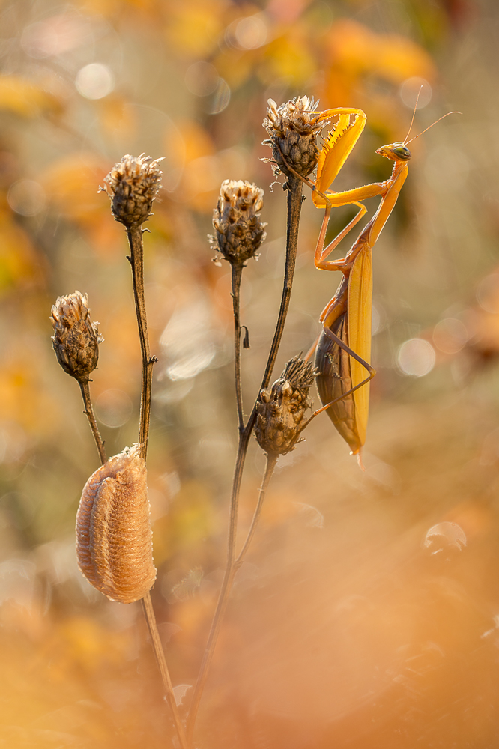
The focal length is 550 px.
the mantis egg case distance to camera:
11.4 centimeters
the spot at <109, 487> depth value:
11.3 centimeters
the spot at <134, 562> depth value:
11.7 centimeters
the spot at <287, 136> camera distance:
12.5 centimeters
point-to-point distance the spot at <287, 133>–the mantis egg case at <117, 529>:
9.4 centimeters
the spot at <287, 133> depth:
12.5 centimeters
